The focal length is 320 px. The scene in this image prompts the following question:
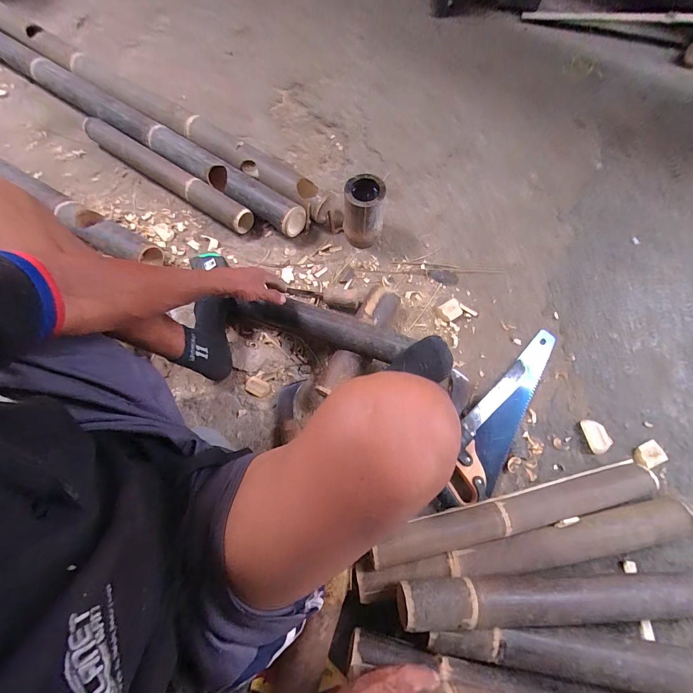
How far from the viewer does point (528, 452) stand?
66.6cm

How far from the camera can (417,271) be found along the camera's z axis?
81.5 centimetres

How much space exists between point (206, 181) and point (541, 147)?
88.3 cm

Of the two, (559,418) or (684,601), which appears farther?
(559,418)

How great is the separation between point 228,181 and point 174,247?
22.0cm

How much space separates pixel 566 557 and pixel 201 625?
1.869ft

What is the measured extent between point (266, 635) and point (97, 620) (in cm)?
19.8

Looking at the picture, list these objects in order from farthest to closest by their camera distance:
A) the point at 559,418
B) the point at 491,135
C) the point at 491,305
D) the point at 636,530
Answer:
1. the point at 491,135
2. the point at 491,305
3. the point at 559,418
4. the point at 636,530

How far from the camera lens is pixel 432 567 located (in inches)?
21.05

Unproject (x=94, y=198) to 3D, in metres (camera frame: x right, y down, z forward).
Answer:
(-0.705, -0.414, 0.905)

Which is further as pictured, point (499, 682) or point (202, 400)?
point (202, 400)

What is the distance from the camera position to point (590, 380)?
72.9cm

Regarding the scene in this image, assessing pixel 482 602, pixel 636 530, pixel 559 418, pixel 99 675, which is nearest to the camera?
pixel 99 675

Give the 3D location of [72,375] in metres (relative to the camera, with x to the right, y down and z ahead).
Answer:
(-0.324, 0.034, 0.383)

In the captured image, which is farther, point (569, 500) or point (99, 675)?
point (569, 500)

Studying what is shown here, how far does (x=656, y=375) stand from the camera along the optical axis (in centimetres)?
72.9

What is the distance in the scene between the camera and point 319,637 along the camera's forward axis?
492 millimetres

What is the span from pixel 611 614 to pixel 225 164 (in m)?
1.19

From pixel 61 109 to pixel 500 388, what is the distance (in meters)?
1.50

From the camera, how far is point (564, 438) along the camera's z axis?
680 mm

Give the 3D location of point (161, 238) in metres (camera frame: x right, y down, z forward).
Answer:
(-0.483, -0.281, 0.845)

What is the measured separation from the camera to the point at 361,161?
0.99 meters

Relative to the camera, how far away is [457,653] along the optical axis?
506mm
